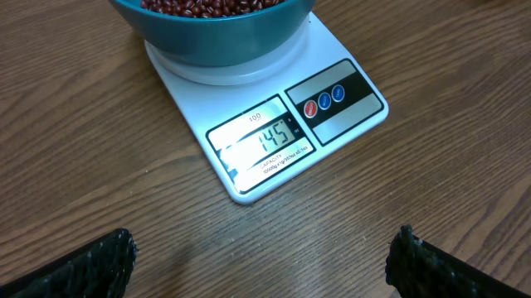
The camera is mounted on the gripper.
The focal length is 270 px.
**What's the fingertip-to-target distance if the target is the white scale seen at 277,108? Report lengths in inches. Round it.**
5

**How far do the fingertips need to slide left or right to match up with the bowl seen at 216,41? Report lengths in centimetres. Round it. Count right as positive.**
-3

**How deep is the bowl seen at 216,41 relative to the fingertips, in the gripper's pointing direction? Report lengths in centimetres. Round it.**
10

